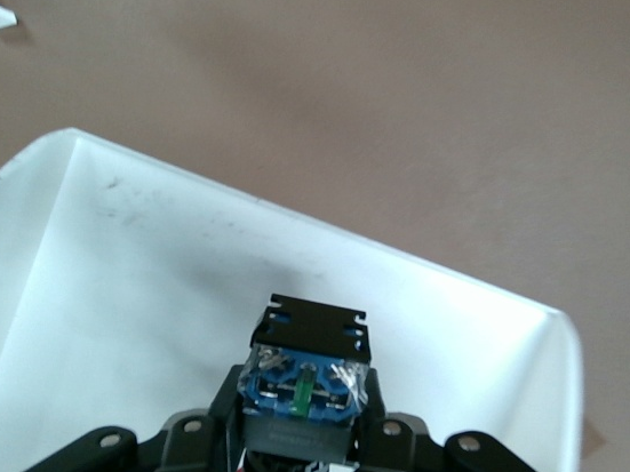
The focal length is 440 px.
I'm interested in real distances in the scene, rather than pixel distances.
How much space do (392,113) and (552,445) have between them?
0.247 metres

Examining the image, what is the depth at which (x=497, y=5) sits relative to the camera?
12.96 inches

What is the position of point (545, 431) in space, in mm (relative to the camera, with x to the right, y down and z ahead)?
(99, 84, 185)

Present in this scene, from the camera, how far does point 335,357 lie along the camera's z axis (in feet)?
0.437

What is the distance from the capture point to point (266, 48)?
351 mm

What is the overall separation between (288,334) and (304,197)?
8.68 inches

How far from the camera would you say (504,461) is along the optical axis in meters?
0.101

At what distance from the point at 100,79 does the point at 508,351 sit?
362 mm

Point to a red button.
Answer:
[303,396]

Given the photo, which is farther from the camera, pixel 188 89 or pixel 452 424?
pixel 188 89

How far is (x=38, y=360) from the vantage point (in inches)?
9.29

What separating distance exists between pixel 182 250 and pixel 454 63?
0.818 ft

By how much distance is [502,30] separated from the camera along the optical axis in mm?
329

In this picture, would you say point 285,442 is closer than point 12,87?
Yes

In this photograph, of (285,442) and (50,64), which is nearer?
(285,442)

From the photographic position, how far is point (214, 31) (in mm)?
355

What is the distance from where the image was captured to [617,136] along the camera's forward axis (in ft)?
1.059

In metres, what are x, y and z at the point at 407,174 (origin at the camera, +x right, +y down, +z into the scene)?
(0.072, -0.048, 0.342)
